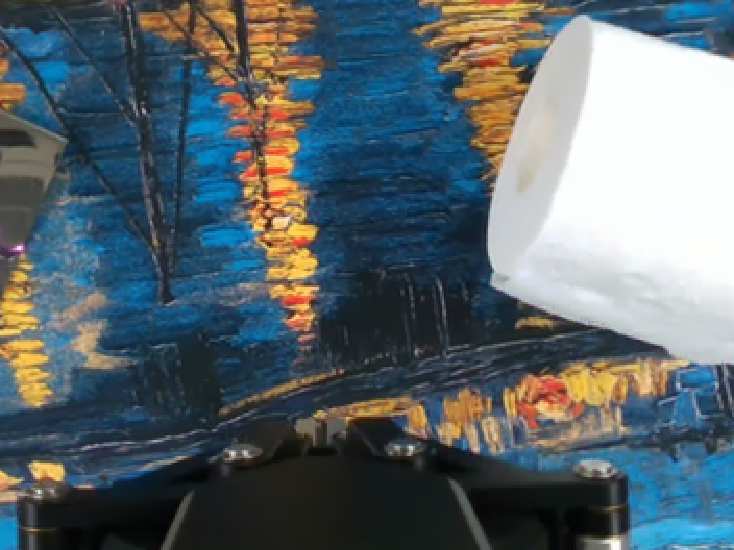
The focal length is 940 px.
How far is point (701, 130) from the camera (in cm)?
34.7
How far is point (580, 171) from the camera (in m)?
0.342
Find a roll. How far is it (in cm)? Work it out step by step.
Pixel: (676, 194)
Edge pixels: (629, 333), (720, 58)
Size in the image = √((720 - 629)² + (333 - 58)²) = 290 px
True size ≈ 11.5 cm
Depth = focal length × true size / size in the image = 940 × 11.5 / 290 = 37.3 cm
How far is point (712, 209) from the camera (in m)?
0.345
